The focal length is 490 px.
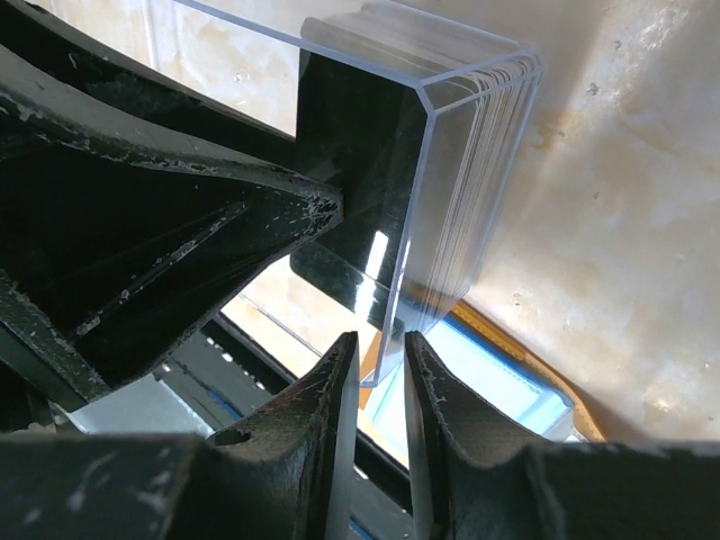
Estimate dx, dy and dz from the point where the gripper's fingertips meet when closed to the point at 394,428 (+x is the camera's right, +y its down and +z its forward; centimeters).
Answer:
(1.2, 6.5, 11.5)

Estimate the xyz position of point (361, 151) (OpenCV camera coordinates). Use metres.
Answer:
(0.001, -0.032, 0.132)

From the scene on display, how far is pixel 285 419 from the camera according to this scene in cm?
8.2

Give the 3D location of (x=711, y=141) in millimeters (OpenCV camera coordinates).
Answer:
(89, -33, 116)

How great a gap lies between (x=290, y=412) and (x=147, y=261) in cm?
5.4

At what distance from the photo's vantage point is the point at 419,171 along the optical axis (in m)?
0.112

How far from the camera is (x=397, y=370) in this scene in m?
0.235

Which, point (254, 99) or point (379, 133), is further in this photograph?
point (254, 99)

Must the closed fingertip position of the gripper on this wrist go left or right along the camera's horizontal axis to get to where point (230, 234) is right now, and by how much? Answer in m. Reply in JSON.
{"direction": "left", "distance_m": 0.039}

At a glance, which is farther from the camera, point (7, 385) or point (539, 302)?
point (539, 302)

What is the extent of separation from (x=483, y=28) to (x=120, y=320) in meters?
0.127

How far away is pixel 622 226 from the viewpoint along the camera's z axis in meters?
0.139

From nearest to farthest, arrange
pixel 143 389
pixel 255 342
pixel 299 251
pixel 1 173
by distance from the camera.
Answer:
pixel 1 173
pixel 299 251
pixel 255 342
pixel 143 389

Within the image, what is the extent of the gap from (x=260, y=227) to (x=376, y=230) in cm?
3.2

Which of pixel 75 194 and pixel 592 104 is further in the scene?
pixel 592 104

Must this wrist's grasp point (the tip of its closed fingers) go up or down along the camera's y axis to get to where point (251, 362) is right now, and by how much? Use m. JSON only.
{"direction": "down", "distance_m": 0.043}

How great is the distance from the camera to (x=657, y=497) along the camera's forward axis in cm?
3.0

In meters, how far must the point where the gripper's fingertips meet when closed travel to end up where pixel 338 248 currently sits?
0.032

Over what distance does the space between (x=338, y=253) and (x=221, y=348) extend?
0.235m

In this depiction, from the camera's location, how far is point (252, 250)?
135mm

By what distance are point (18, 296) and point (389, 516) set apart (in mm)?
286

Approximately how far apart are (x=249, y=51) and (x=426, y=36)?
0.095 meters

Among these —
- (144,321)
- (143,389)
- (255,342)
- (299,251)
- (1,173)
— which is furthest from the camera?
(143,389)

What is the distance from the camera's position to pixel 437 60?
0.396 ft

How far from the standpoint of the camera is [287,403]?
90 millimetres

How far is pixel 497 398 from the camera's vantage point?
196 millimetres

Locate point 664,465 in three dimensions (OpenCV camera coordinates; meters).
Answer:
(0.020, 0.013, 0.031)
